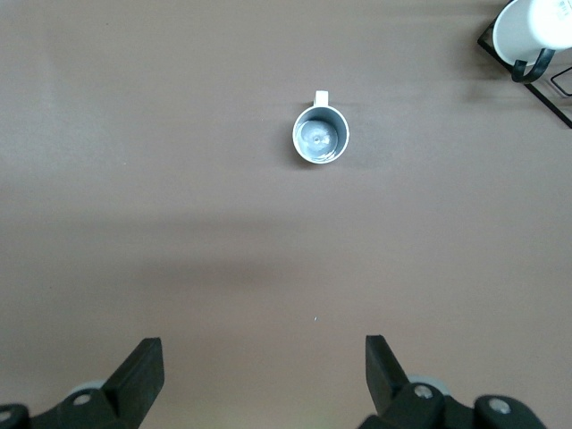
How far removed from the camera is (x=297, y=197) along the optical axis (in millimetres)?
617

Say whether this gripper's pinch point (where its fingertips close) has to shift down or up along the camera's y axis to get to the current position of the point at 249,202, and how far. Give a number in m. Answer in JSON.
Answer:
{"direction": "up", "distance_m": 0.084}

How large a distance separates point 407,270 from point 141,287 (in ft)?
1.620

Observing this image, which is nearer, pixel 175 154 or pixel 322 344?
pixel 175 154

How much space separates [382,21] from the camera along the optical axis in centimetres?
57.5

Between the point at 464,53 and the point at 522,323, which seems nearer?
the point at 464,53

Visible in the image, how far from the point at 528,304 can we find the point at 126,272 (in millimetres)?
748

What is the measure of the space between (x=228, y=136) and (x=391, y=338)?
47.6cm

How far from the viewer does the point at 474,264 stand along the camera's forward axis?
62.5 cm

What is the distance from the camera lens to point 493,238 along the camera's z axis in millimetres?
618

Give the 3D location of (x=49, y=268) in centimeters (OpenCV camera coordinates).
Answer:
(-44.7, 9.9, 64.2)

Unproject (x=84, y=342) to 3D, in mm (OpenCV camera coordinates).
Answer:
(-394, 245, 662)

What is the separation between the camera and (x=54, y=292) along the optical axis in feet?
2.128

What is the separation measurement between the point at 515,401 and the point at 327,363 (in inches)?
23.82

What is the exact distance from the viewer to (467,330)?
2.103 ft

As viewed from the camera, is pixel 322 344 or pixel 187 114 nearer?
pixel 187 114

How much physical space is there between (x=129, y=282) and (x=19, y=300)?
0.217m

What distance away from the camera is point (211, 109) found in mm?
600

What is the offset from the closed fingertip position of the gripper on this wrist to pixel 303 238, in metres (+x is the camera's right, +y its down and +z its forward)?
(0.038, -0.020, 0.462)

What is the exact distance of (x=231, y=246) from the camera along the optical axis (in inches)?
24.82

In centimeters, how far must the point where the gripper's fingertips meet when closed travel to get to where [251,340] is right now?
52.4

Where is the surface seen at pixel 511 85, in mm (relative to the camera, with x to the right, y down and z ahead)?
(380, -222, 582)

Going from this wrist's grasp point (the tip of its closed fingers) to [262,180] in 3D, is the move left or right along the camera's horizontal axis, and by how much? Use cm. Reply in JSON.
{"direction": "left", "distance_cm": 3.5}

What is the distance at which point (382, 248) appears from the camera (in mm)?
625

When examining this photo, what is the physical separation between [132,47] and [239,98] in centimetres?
20.2
